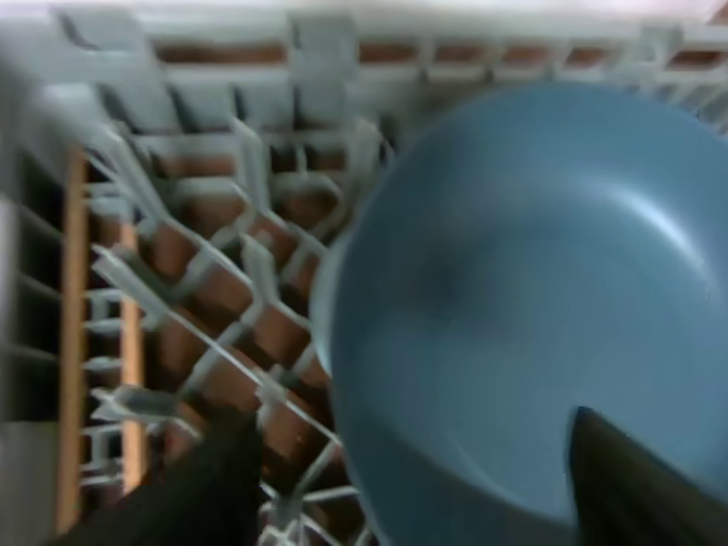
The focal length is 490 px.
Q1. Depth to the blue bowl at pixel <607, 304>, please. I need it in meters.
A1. 0.209 m

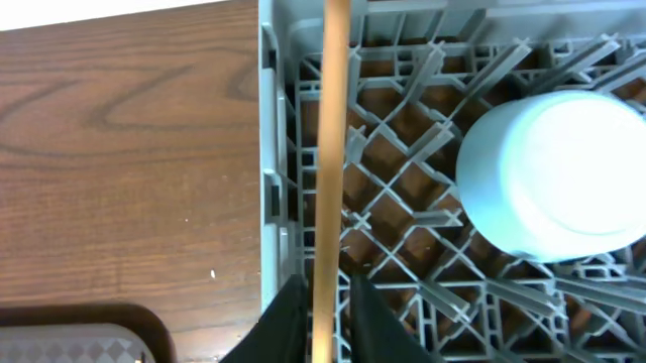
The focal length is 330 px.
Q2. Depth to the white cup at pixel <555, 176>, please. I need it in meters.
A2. 0.189 m

